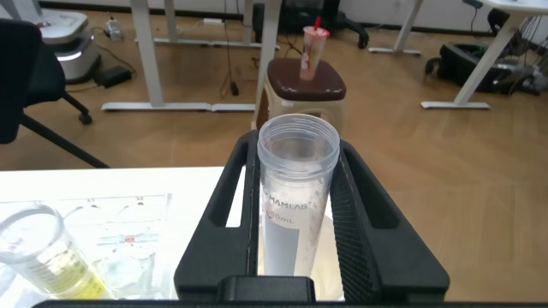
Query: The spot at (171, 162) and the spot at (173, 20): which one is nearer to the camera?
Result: the spot at (171, 162)
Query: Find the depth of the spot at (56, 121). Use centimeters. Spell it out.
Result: one hundred forty-two centimetres
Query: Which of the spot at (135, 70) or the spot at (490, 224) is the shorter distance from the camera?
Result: the spot at (490, 224)
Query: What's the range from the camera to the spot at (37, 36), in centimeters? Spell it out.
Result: seventy centimetres
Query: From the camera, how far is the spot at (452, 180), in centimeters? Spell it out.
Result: one hundred forty-five centimetres
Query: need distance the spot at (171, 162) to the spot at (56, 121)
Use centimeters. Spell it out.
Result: sixty-nine centimetres
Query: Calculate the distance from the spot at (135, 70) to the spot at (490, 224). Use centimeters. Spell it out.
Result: two hundred twenty-one centimetres
